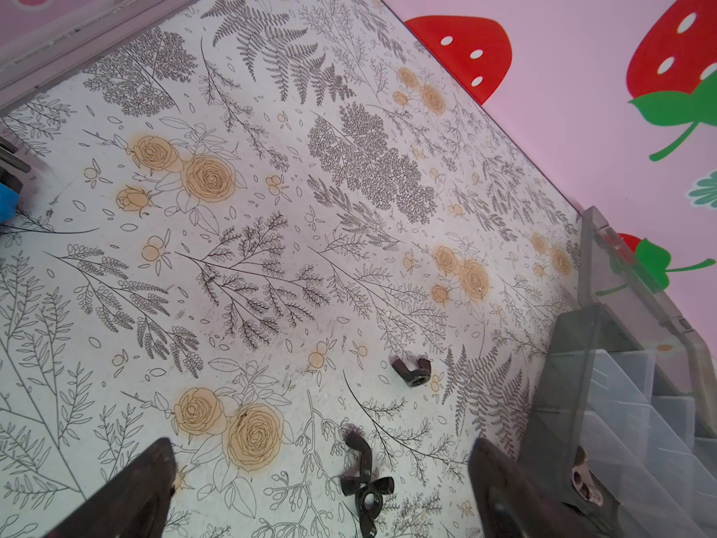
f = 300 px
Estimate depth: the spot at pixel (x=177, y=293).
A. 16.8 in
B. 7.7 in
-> B
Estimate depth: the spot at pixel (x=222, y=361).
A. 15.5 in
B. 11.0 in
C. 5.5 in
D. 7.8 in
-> D
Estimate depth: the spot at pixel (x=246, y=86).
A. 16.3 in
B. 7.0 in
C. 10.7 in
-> C
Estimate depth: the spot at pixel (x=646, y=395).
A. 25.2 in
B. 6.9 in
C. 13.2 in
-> C
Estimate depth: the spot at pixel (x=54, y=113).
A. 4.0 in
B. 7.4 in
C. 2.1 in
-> B
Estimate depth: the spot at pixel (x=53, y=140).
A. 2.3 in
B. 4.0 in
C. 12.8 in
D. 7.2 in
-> D
